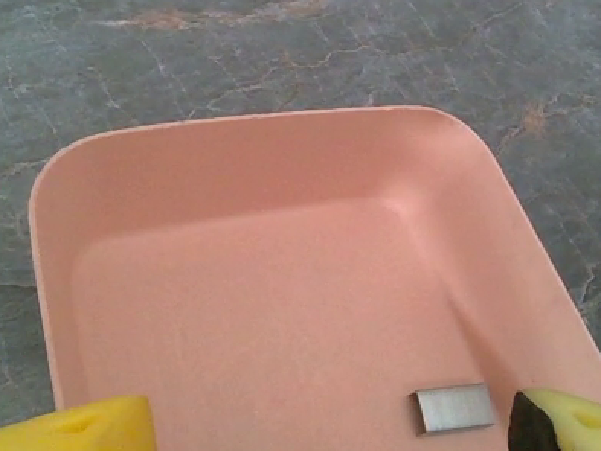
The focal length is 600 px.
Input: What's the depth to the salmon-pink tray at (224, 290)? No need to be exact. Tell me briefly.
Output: I'd say 18 centimetres.
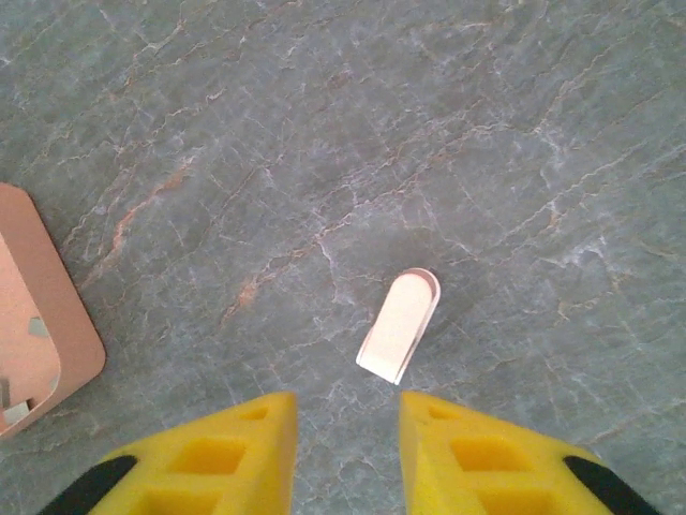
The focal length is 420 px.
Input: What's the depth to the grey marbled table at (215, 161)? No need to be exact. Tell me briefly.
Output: I'd say 29 centimetres.
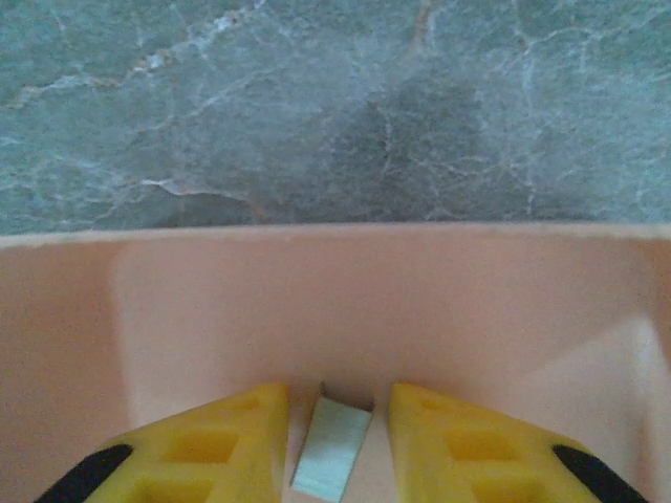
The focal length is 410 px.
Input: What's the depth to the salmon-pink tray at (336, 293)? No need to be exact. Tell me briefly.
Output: I'd say 9 centimetres.
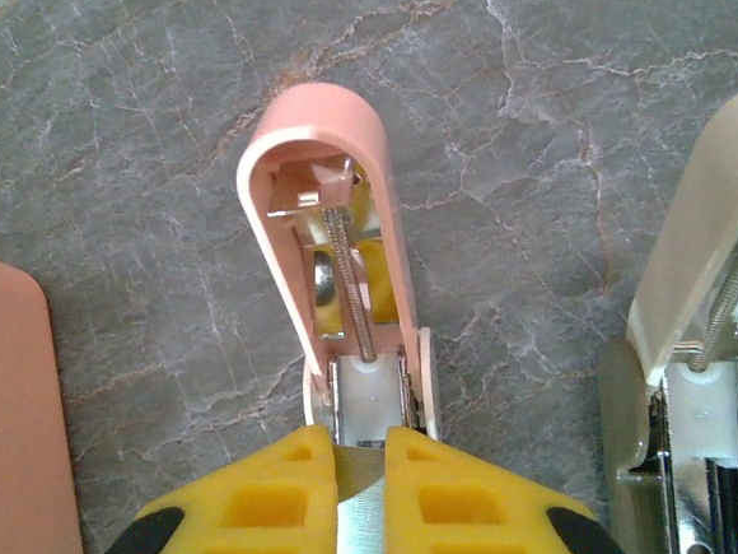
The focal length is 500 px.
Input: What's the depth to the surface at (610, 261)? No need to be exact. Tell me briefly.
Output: I'd say 12 centimetres.
